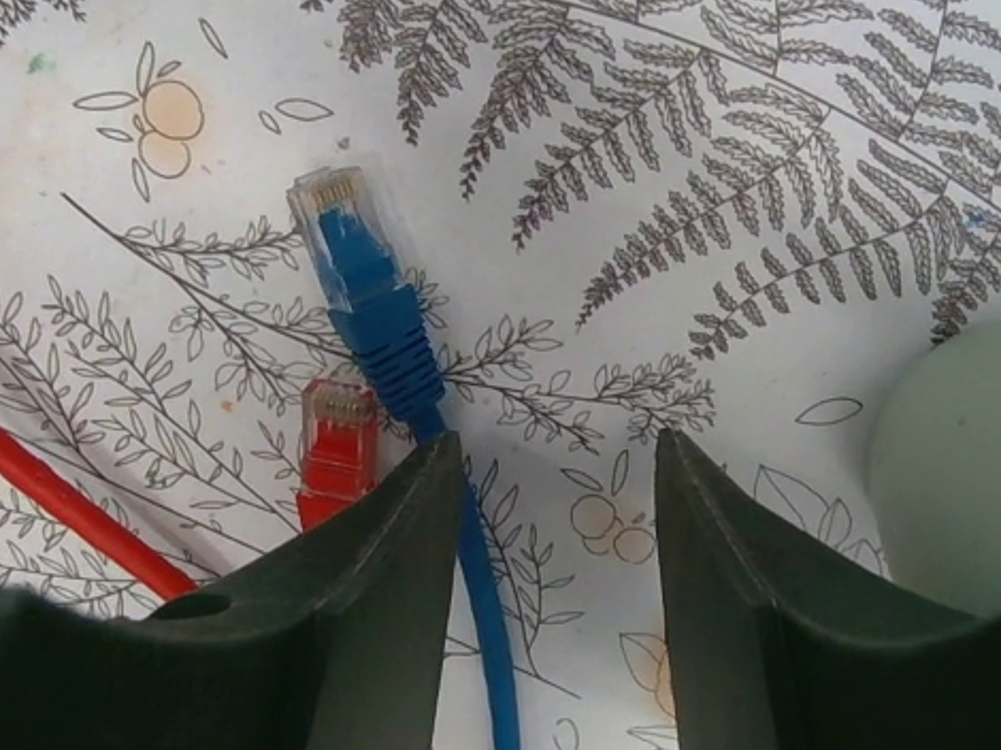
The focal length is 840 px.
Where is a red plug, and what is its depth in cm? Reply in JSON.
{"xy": [339, 410], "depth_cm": 15.4}
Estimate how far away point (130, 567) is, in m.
0.152
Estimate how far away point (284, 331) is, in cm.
15.2
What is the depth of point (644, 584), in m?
0.169
